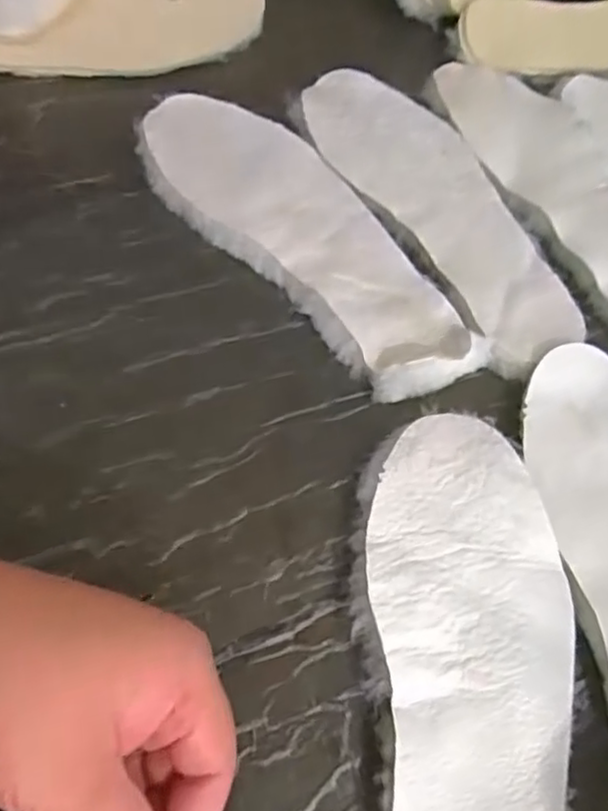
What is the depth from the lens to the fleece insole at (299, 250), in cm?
42.9
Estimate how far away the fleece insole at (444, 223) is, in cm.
45.4
